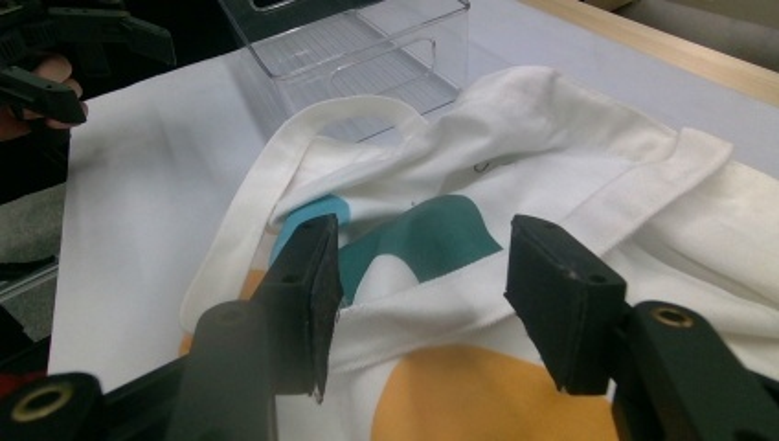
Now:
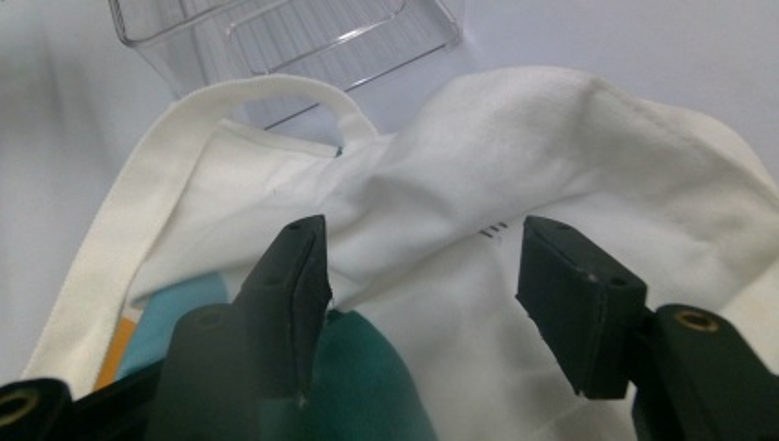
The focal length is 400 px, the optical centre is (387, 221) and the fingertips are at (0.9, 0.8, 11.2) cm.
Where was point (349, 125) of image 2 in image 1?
[409, 125]
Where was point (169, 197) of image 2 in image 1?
[290, 170]
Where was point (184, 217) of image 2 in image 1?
[298, 183]
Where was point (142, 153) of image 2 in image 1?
[275, 141]
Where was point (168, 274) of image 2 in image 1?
[296, 204]
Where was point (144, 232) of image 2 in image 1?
[277, 184]
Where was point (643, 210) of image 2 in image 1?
[599, 152]
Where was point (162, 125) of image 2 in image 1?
[288, 126]
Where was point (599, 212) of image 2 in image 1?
[572, 156]
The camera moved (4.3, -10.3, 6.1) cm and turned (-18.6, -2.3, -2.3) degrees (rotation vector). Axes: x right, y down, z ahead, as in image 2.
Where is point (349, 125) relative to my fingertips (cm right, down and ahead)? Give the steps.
Same point in image 1: (409, 125)
Lens distortion: small
Corrected for the turn = (409, 125) rotated by (18.6, 2.3, 2.3) degrees = (437, -29)
Disparity in y = -29 - 125 = -154 px
Pixels from centre = -29 - 221 = -250 px
Depth = (focal length * move down - pixels from centre * move ahead) / disparity = (400 * (-10.3) - (-250) * 6.1) / (-154) = (-4120 - (-1525)) / (-154) = -2595 / (-154) = 16.9 cm
Right of the camera = (x - centre x) * depth / focal length = (349 - 387) * 16.9 / 400 = -1.6 cm
Down from the camera = (y - centre y) * depth / focal length = (125 - 221) * 16.9 / 400 = -4.1 cm
From the fingertips = (right, down, depth) - fingertips = (-1.6, -4.1, 16.9) - (0.9, 0.8, 11.2) = (-2.5, -4.9, 5.7) cm
Between the fingers? no
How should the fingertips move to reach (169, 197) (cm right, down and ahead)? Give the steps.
Same point in image 1: (290, 170)
Lens distortion: small
Corrected for the turn = (290, 170) rotated by (18.6, 2.3, 2.3) degrees = (303, 24)
Disparity in y = 24 - 197 = -173 px
Pixels from centre = 24 - 221 = -197 px
Depth = (focal length * move down - pixels from centre * move ahead) / disparity = (400 * (-10.3) - (-197) * 6.1) / (-173) = (-4120 - (-1201.7)) / (-173) = -2918.3 / (-173) = 16.9 cm
Right of the camera = (x - centre x) * depth / focal length = (169 - 387) * 16.9 / 400 = -9.2 cm
Down from the camera = (y - centre y) * depth / focal length = (197 - 221) * 16.9 / 400 = -1.0 cm
From the fingertips = (right, down, depth) - fingertips = (-9.2, -1.0, 16.9) - (0.9, 0.8, 11.2) = (-10.1, -1.8, 5.7) cm
Between the fingers? no
